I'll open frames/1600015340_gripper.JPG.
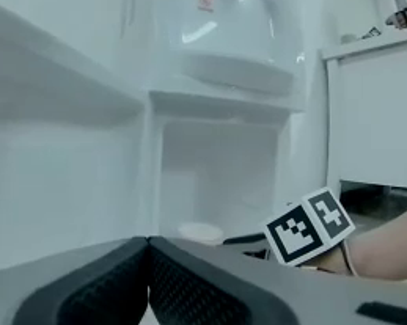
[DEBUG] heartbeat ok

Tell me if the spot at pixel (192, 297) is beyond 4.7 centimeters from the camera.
Yes
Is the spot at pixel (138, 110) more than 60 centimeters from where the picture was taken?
No
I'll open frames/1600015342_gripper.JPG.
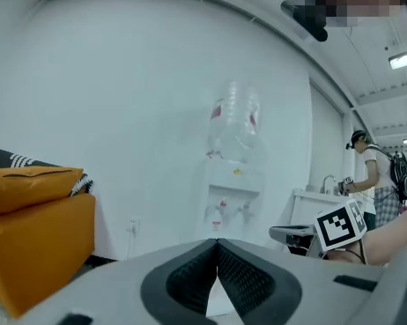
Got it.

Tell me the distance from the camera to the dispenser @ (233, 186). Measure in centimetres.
52.4 centimeters
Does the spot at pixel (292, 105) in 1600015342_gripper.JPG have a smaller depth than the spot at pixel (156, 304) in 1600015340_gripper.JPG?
No
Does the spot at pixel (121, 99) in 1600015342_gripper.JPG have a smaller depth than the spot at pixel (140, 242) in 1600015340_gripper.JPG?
No
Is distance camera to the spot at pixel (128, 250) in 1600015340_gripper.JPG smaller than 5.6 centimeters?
No
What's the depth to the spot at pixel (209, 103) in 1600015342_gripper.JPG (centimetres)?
93.5 centimeters
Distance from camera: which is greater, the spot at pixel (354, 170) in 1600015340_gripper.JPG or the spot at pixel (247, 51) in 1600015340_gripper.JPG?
The spot at pixel (354, 170) in 1600015340_gripper.JPG
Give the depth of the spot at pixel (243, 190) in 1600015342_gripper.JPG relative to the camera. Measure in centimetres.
54.0 centimeters
